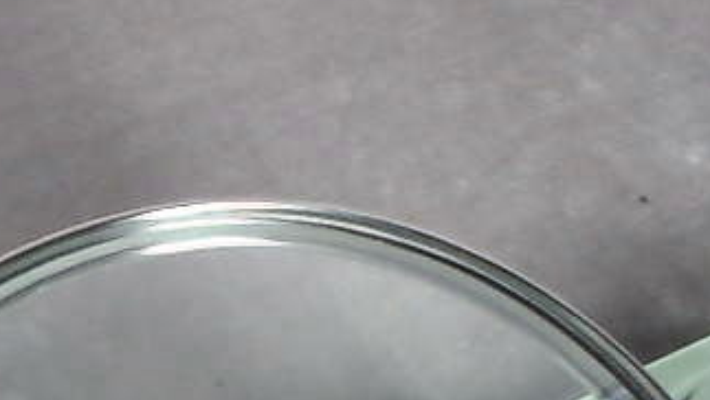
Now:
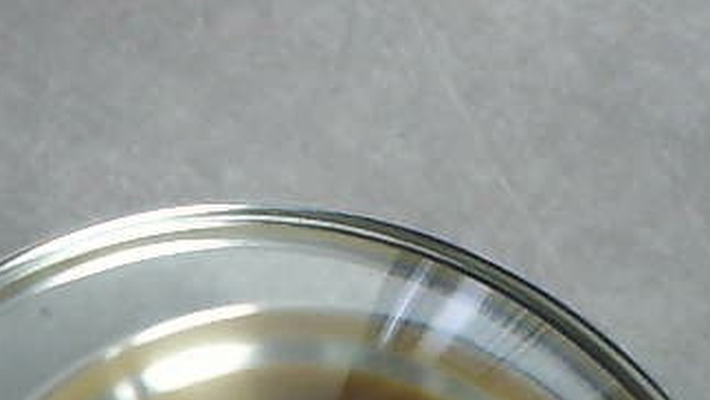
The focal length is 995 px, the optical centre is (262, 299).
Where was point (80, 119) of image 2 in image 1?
[699, 66]
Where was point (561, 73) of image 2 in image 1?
out of view
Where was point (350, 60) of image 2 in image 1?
out of view
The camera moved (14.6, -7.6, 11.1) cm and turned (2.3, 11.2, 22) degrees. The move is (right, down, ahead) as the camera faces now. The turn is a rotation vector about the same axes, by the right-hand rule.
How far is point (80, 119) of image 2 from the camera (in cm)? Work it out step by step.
In image 1: (699, 66)
Lens distortion: small
With the camera's turn undone = (699, 66) rotated by (-2.3, -11.2, -22) degrees = (382, 17)
Parallax in x = 382 - 80 = 302 px
Pixels from centre = 382 - 262 = 120 px
Depth = (focal length * move right - pixels from centre * move ahead) / parallax = (995 * 14.6 - 120 * 11.1) / 302 = (14527 - 1332) / 302 = 13195 / 302 = 43.7 cm
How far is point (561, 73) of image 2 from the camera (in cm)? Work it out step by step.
In image 1: out of view, so can't triangulate
Estimated depth ≈ 45.2 cm
